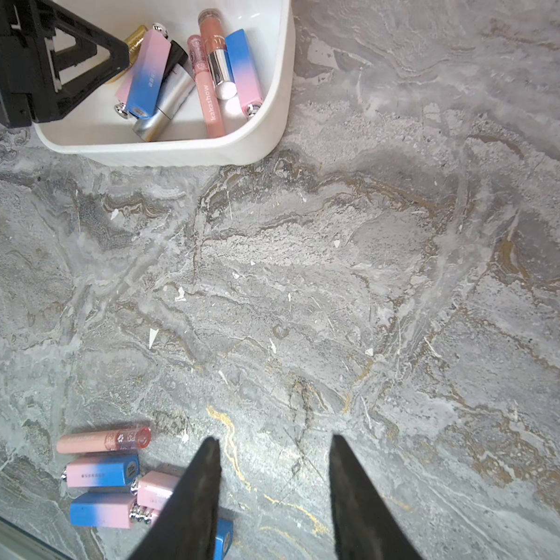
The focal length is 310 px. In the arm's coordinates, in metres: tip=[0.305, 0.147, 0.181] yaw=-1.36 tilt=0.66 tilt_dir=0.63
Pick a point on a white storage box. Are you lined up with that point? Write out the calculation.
White storage box: at (193, 150)
Where the gripper would land if lowered straight down: (342, 370)
Error right in the image ~ -0.104 m
Error up in the image ~ 0.161 m
Image right, in the arm's axes = (cos(yaw), sin(yaw)) = (cos(-1.36), sin(-1.36)) = (0.209, -0.978)
Image up, in the arm's axes = (-sin(yaw), cos(yaw)) = (0.978, 0.209)
Move = error right * image right + error up * image up = -0.104 * (0.209, -0.978) + 0.161 * (0.978, 0.209) = (0.136, 0.135) m
Target = tip + move = (0.305, 0.147) + (0.136, 0.135) = (0.441, 0.282) m
Length of the move = sqrt(0.136**2 + 0.135**2) = 0.192 m
Lined up (within 0.02 m)? 0.192 >= 0.02, so no
